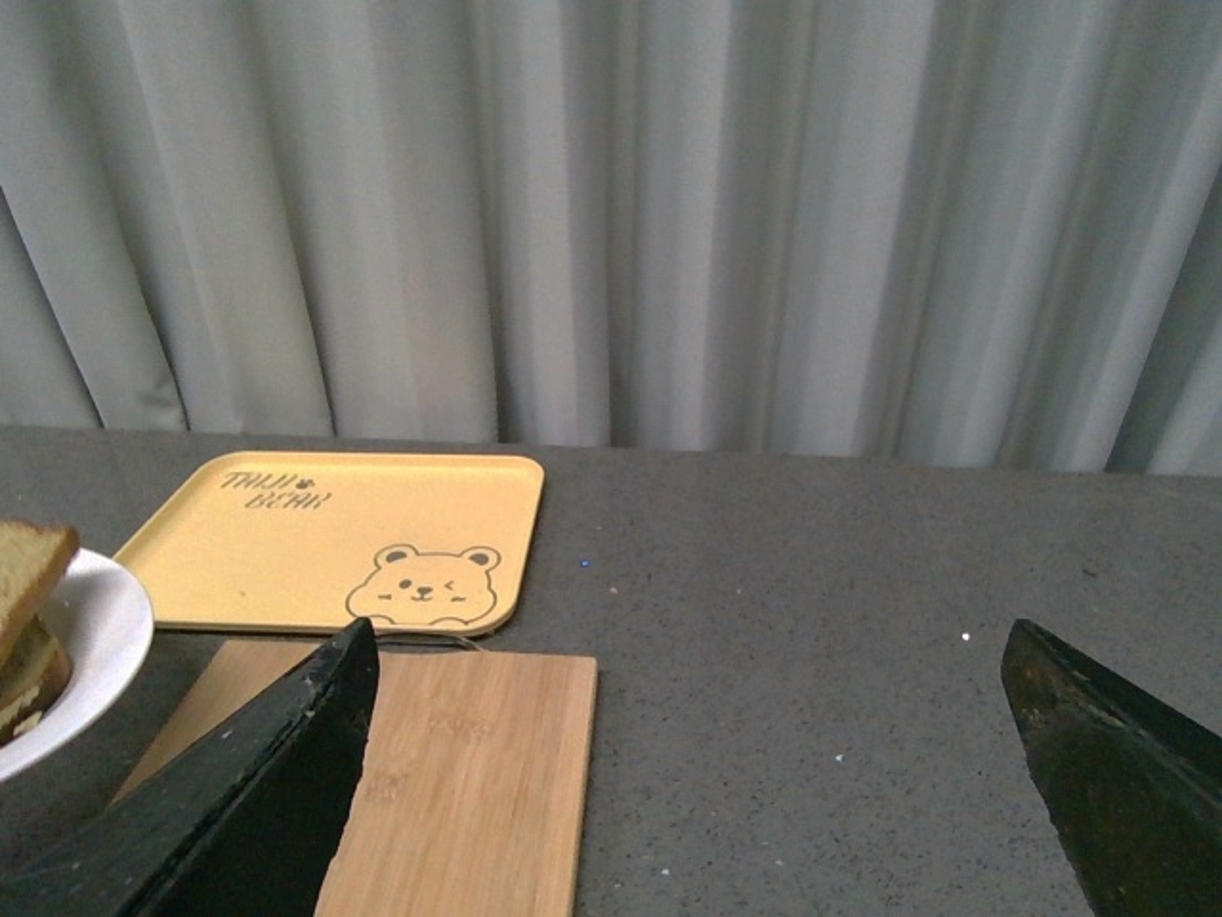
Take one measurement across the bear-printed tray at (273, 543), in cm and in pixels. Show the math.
Actual size ~ 30.5 cm
Edge pixels: (131, 539), (528, 546)
Apparent size = sqrt((528 - 131)**2 + (546 - 539)**2) = 397 px
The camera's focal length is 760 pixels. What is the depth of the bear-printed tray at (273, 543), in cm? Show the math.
Depth = focal length * actual size / apparent size = 760 * 30.5 / 397 = 58.4 cm
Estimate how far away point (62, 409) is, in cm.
74.4
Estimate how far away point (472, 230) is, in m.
0.642
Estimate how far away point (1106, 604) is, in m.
0.526
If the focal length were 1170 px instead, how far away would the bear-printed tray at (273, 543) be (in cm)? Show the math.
Depth = focal length * actual size / apparent size = 1170 * 30.5 / 397 = 89.9 cm
